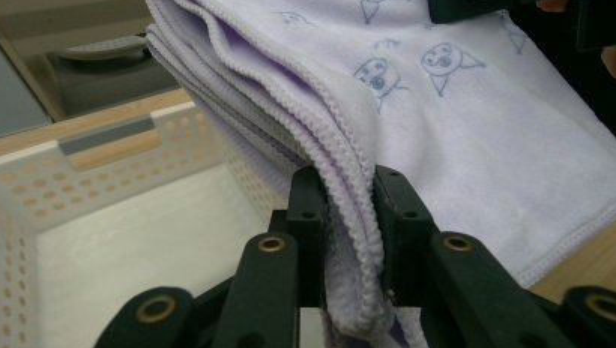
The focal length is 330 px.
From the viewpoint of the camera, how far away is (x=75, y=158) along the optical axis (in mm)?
309

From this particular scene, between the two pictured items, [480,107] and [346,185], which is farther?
[480,107]

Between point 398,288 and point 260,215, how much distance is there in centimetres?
26.0

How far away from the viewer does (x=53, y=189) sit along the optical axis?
0.300m

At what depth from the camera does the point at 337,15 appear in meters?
0.164

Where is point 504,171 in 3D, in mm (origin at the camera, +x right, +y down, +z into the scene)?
(81, -1, 132)

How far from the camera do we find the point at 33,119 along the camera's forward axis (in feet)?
3.976

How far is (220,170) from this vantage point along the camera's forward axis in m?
0.376

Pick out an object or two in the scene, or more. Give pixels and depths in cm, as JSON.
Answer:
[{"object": "stacked hems", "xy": [347, 212], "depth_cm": 8.6}]

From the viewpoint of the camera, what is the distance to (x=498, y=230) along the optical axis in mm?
117

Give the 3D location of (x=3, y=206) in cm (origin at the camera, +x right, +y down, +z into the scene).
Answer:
(-25.7, 2.7, 27.8)

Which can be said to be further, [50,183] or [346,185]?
[50,183]

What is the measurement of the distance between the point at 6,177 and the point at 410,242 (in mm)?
342

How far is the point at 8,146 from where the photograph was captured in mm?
405

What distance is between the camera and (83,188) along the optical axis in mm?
314

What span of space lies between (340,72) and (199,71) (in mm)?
54

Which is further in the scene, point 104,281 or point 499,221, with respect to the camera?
point 104,281

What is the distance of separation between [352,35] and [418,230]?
11.5 cm
